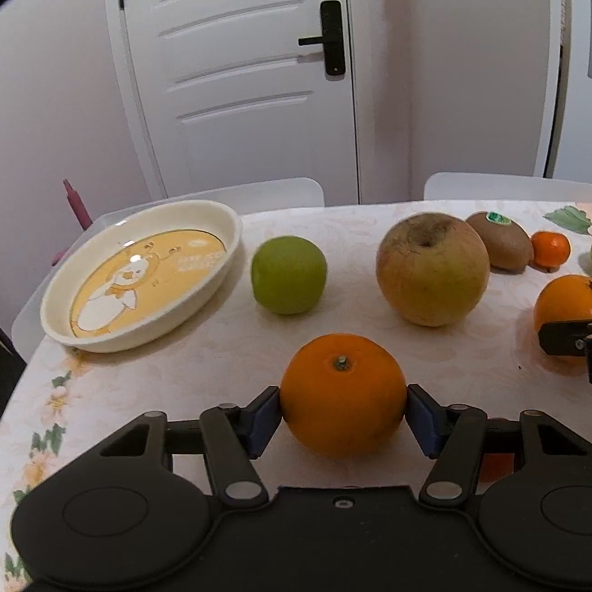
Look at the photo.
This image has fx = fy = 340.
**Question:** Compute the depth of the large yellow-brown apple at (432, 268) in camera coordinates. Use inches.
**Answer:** Looks like 7 in.

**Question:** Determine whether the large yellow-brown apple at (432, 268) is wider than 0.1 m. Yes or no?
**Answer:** No

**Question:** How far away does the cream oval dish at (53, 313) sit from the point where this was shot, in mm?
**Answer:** I'd estimate 214 mm.

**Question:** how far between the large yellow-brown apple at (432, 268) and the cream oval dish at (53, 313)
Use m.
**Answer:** 0.30 m

